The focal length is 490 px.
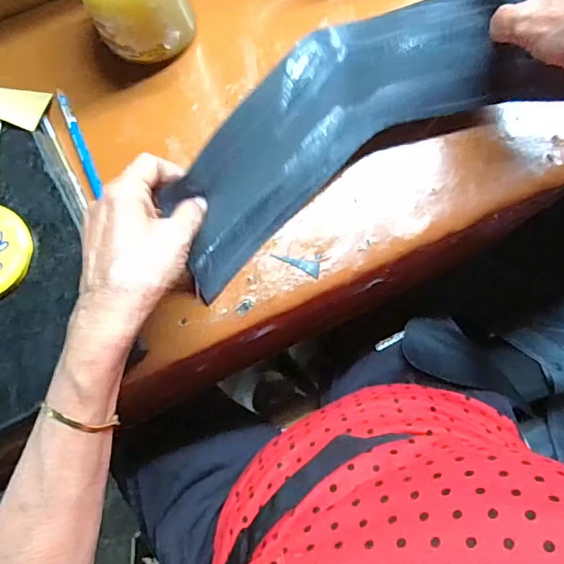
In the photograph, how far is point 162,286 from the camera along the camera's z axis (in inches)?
11.72

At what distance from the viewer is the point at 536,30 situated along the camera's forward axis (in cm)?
28.6

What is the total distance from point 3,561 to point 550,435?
652 mm

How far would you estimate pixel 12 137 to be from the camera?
15.18 inches

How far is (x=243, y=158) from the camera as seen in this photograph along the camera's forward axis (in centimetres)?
36.8

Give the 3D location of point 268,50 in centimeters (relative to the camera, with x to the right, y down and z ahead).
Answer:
(-1.0, -19.7, 41.3)

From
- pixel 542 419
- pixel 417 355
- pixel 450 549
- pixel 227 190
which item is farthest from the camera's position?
pixel 542 419

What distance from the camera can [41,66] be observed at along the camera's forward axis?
41.5 cm

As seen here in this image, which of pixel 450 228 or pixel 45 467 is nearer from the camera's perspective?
pixel 45 467

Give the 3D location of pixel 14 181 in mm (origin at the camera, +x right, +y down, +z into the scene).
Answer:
(-203, -77, 382)

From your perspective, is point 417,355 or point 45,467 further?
point 417,355

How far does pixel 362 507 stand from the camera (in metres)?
0.26

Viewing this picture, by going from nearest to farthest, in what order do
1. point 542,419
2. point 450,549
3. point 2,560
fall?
point 450,549
point 2,560
point 542,419

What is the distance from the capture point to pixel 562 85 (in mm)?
346

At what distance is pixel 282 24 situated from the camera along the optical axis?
1.365 ft

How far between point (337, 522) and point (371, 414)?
0.14 metres

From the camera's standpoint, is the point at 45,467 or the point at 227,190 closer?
the point at 45,467

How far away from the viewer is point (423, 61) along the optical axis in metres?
0.36

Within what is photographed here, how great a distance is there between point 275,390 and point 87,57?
64.6 centimetres

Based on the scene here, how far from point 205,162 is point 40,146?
13.8cm

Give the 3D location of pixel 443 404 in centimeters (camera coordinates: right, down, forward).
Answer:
(13.7, 10.2, 41.4)

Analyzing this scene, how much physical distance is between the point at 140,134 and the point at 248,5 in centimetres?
14.7

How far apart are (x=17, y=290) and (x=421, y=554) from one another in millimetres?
317
